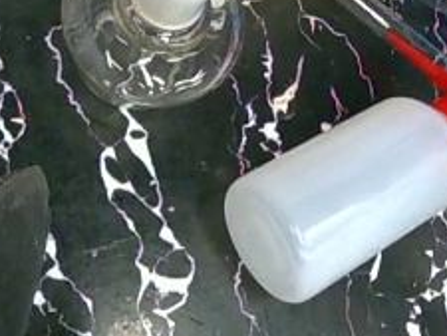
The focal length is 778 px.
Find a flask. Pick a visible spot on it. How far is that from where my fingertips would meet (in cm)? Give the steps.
Where the fingertips would meet: pixel (279, 189), depth ≈ 14.9 cm
Flask: pixel (149, 19), depth ≈ 30.5 cm
Forward = object depth - fingertip depth = 30.5 - 14.9 = 15.6 cm
Right of the fingertips ≈ -5.3 cm
Down from the fingertips ≈ -4.7 cm
Distance = sqrt(forward^2 + right^2 + down^2) = sqrt(15.6^2 + (-5.3)^2 + (-4.7)^2) = 17.1 cm
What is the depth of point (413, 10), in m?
0.446
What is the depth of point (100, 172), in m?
0.345
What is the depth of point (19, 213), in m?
0.129
